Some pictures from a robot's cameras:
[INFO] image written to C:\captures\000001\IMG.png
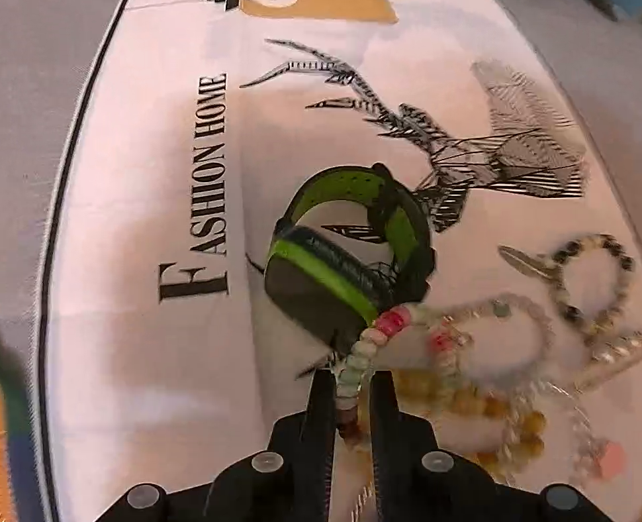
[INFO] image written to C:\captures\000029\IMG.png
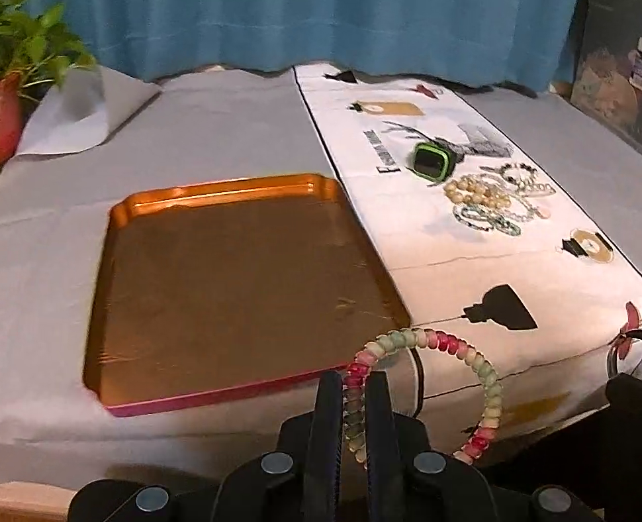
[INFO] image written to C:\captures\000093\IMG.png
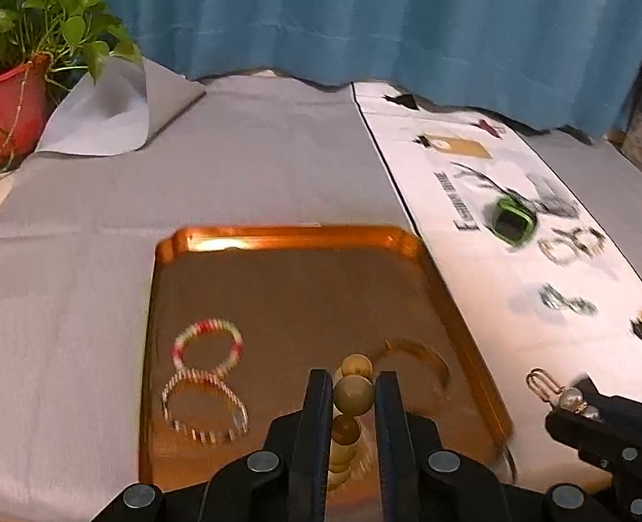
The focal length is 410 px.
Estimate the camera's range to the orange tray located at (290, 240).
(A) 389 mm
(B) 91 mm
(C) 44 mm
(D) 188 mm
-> (A)
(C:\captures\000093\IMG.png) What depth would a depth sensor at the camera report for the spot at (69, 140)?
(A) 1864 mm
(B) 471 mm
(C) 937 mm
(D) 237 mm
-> (B)
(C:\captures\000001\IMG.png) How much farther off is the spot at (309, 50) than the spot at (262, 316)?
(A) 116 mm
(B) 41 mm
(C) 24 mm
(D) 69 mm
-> (D)
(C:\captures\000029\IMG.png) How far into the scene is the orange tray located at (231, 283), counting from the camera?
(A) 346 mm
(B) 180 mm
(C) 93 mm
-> (A)
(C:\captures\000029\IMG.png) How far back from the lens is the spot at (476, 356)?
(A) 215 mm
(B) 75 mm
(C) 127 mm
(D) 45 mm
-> (C)
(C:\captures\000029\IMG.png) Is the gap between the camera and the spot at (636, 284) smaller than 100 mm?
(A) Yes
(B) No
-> (B)
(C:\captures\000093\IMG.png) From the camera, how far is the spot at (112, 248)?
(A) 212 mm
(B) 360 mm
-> (B)
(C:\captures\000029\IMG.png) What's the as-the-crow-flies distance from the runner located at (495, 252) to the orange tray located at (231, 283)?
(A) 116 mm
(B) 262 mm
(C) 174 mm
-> (B)
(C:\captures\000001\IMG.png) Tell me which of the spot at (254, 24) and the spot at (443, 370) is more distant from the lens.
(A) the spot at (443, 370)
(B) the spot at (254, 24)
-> (B)
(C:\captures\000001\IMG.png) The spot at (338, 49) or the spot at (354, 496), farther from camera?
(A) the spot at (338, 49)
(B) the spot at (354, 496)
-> (A)
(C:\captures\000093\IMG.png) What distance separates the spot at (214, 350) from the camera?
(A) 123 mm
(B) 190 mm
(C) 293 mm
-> (C)
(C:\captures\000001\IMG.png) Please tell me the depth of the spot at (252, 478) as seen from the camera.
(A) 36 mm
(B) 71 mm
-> (B)
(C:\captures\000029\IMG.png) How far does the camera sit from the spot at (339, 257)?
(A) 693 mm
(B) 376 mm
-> (B)
